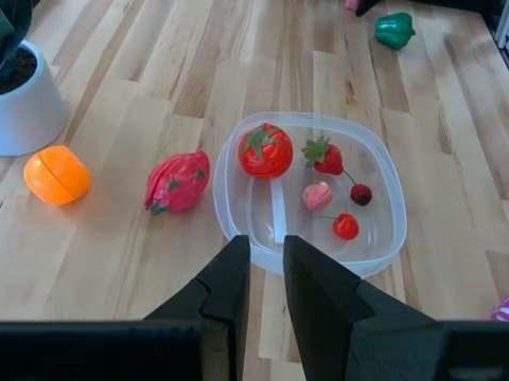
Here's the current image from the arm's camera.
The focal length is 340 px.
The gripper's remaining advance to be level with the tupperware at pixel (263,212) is 221 millimetres.
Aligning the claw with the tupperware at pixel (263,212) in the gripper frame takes 11 millimetres right and 78 millimetres down.
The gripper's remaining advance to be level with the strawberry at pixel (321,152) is 248 millimetres.
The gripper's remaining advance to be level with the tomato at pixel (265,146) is 204 millimetres.
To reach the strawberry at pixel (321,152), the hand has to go right.
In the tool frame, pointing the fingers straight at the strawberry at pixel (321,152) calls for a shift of 71 millimetres right and 24 millimetres down.
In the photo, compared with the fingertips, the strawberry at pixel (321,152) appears higher.
